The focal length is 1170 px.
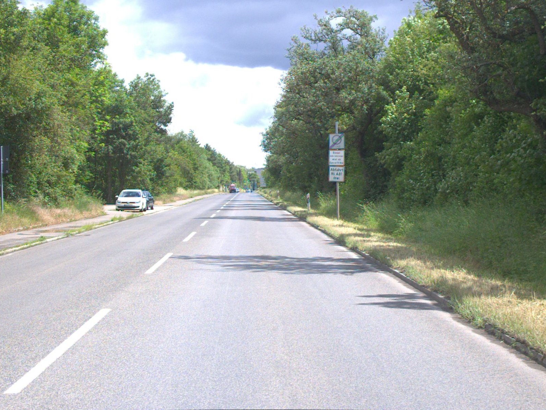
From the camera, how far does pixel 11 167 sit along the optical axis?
147ft

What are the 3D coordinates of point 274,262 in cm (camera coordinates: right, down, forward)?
(2, 110, 2274)

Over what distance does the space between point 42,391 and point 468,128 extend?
108 ft

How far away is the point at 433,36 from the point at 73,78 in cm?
1847

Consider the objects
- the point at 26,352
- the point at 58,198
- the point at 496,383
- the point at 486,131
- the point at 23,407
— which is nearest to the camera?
the point at 23,407

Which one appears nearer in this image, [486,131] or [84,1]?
[486,131]

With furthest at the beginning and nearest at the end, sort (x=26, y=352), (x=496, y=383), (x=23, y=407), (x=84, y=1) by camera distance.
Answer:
1. (x=84, y=1)
2. (x=26, y=352)
3. (x=496, y=383)
4. (x=23, y=407)

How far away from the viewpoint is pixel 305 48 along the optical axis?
55.1 metres

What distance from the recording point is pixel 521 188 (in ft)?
93.9

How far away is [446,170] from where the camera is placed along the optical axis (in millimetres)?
42386

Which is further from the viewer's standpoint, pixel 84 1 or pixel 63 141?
pixel 84 1

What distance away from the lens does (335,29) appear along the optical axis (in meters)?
55.5

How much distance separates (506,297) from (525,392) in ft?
18.6

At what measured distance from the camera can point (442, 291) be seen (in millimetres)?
16224

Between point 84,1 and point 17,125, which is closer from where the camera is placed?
point 17,125

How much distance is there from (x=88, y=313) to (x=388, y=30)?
141 ft

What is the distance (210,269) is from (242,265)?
1204 millimetres

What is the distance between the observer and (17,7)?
47.8 meters

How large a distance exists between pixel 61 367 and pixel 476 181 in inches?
1102

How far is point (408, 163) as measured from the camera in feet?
160

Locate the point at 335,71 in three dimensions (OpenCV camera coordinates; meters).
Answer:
(2.91, -6.13, 54.19)

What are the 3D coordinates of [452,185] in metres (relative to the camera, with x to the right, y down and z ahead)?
(5.94, -0.63, 38.75)

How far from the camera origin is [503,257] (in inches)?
871
